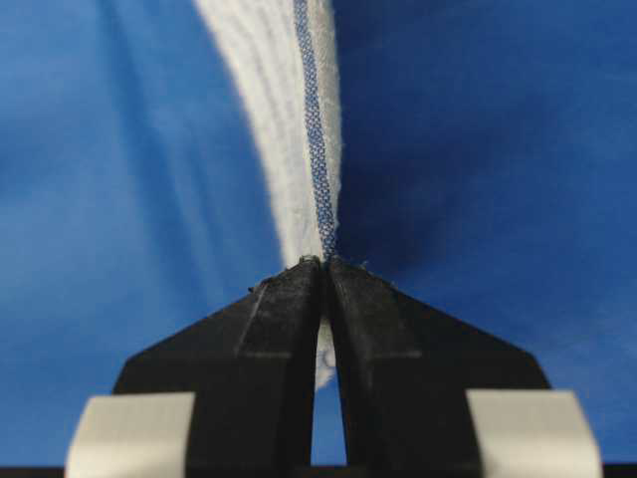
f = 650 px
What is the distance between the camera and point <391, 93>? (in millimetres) 327 mm
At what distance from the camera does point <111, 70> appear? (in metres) 0.369 m
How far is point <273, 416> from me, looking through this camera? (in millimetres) 77 mm
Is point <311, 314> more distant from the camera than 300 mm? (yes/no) no
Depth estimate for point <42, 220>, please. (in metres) 0.360 m
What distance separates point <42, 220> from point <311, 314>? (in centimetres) 28.9 cm
